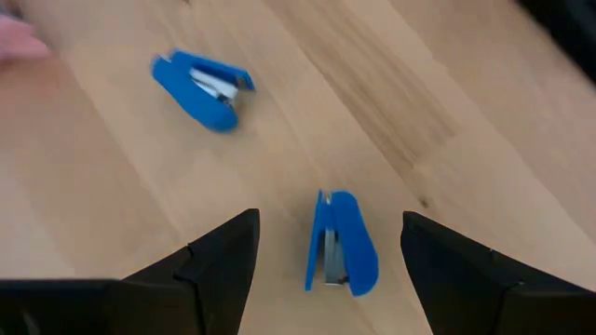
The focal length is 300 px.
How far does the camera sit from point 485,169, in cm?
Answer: around 12.7 cm
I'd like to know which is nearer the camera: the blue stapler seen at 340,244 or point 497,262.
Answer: point 497,262
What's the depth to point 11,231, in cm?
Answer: around 13.5 cm
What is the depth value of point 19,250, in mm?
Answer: around 134 mm
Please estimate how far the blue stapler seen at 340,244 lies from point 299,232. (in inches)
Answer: around 0.9 in
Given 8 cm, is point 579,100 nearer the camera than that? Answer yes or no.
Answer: no
